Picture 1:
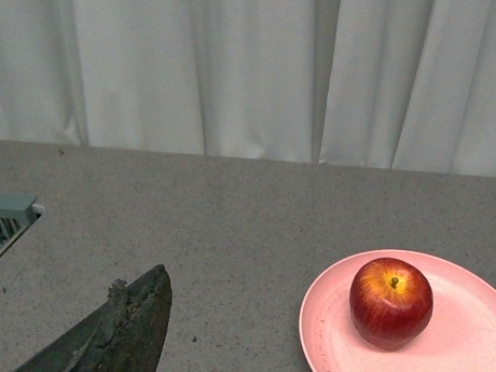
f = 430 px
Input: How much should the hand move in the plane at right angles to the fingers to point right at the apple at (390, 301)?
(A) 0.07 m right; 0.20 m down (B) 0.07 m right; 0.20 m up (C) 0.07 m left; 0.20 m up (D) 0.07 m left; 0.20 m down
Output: (A) 0.07 m right; 0.20 m down
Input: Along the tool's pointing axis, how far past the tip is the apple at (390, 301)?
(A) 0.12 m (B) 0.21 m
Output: (B) 0.21 m
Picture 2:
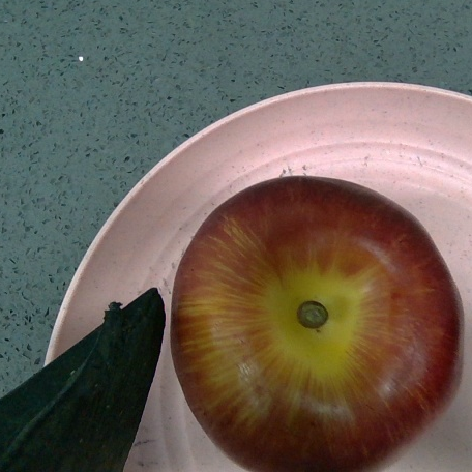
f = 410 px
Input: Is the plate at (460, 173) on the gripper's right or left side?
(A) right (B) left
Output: (A) right
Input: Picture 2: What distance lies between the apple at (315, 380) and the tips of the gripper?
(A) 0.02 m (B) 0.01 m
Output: (A) 0.02 m
